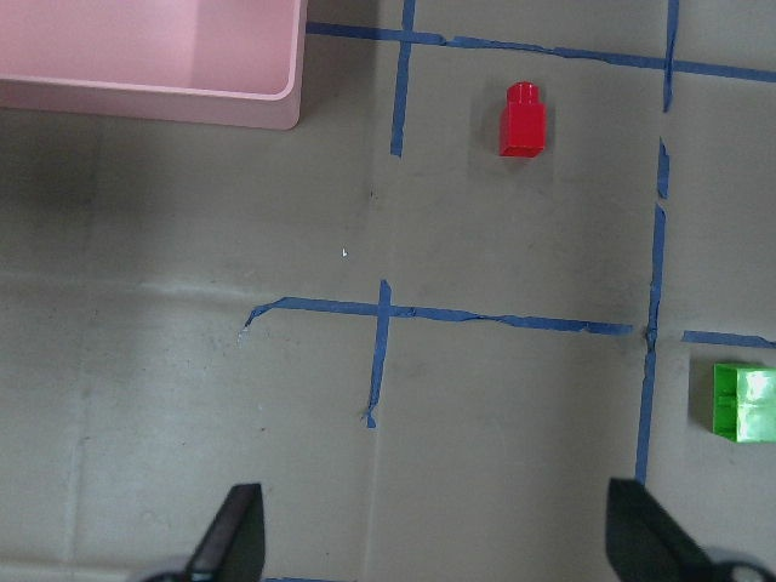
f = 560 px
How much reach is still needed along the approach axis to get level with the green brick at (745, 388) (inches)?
11.9 in.
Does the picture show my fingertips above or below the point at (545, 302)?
Below.
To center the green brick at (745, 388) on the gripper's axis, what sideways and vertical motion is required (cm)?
28.3 cm to the right, 5.2 cm down.
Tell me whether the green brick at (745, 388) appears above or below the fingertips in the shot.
Above.
